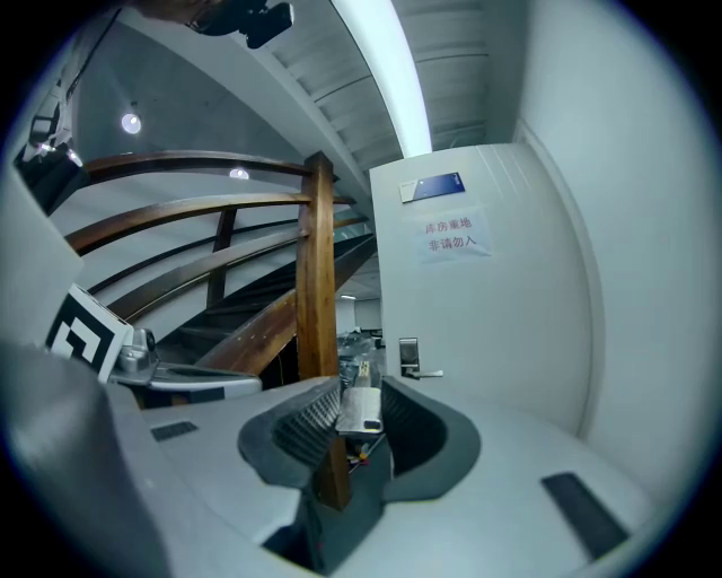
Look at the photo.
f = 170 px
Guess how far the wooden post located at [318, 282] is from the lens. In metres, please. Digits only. 0.782
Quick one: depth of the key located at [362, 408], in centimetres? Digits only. 9.2
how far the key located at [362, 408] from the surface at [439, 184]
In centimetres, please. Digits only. 82.0
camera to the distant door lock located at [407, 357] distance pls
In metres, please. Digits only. 0.599
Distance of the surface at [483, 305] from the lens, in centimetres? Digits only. 52.1
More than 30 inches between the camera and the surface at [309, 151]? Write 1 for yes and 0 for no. 1
